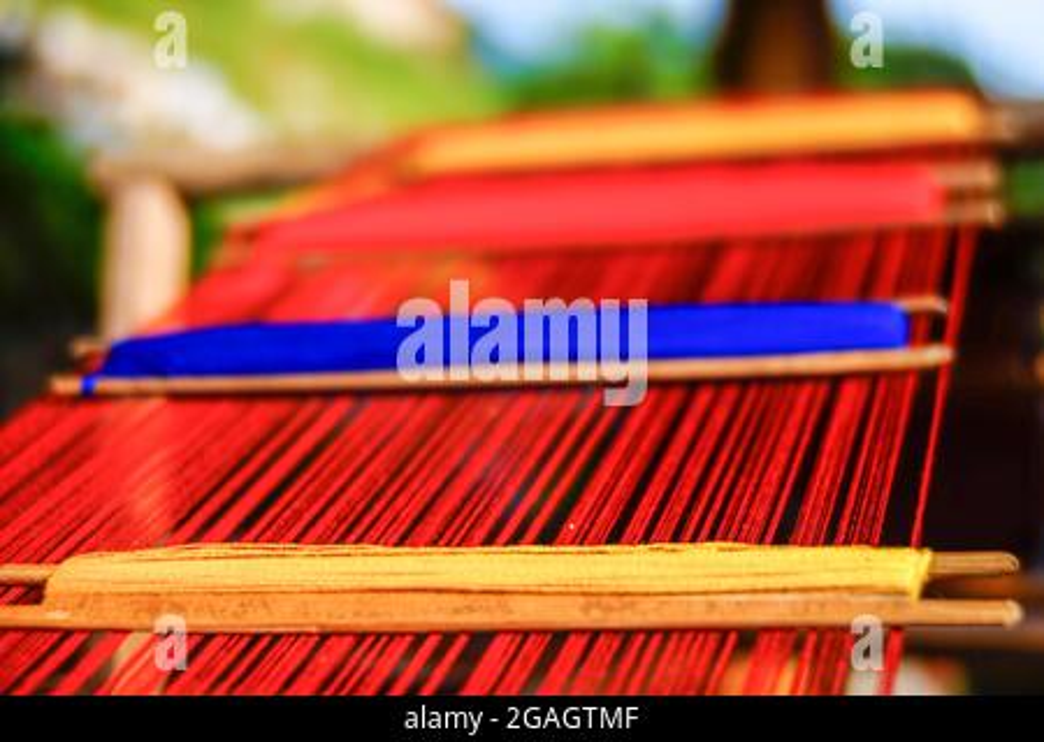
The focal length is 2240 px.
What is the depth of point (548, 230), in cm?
183.5
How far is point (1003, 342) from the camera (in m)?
2.01
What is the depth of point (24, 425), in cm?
164.3
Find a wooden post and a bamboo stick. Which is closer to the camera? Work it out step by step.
Wooden post: at (142, 253), depth ≈ 205.5 cm
Bamboo stick: at (546, 381), depth ≈ 160.3 cm
Comparison: 160.3 < 205.5
Answer: bamboo stick
